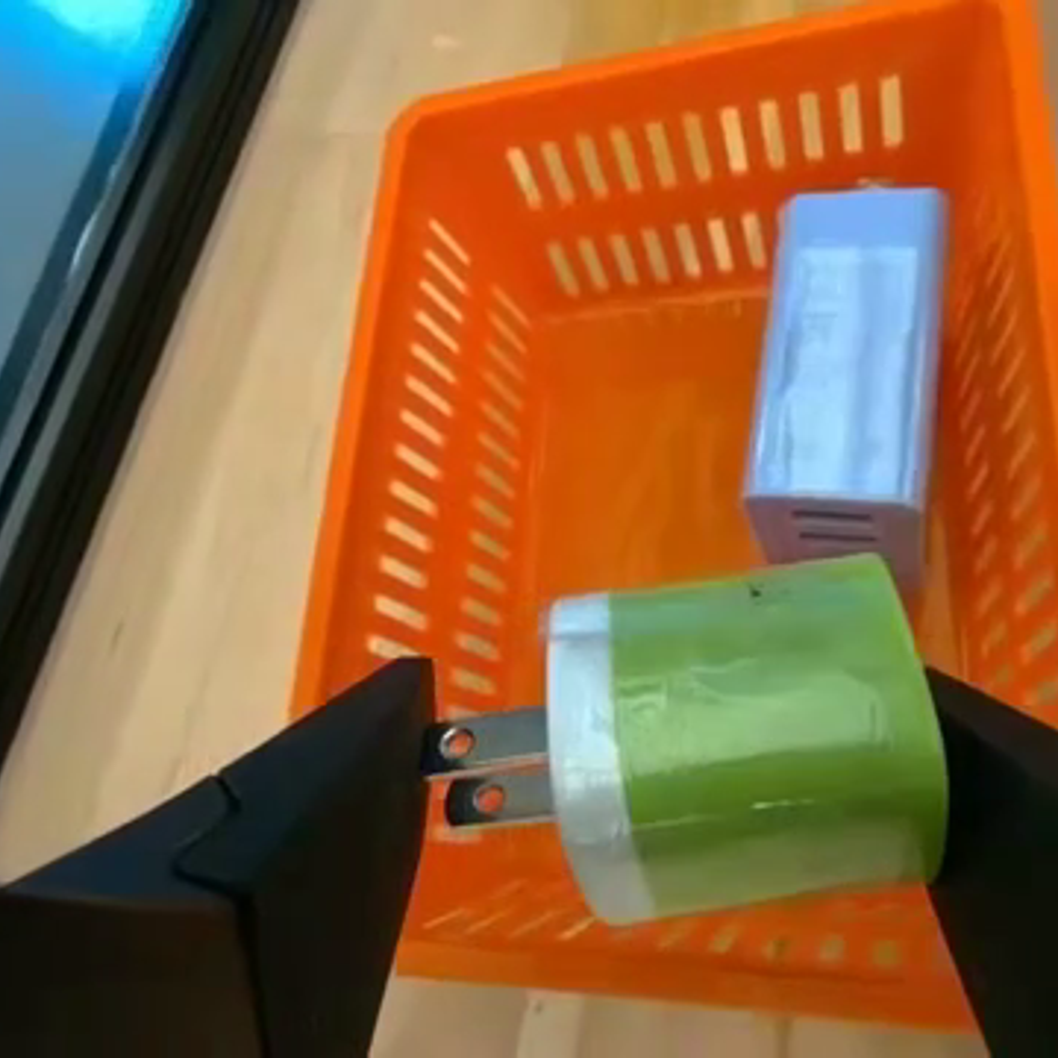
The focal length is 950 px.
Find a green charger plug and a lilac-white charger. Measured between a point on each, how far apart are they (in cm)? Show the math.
Green charger plug: pixel (739, 780), depth ≈ 8.6 cm
Lilac-white charger: pixel (841, 351), depth ≈ 14.8 cm
Offset across the image ≈ 5.8 cm
Depth offset = 14.8 - 8.6 = 6.2 cm
Distance = √(offset across the image² + depth offset²) = √(5.8² + 6.2²) = 8.5 cm
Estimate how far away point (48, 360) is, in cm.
25.3
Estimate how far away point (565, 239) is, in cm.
20.1
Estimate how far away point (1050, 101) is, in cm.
20.5
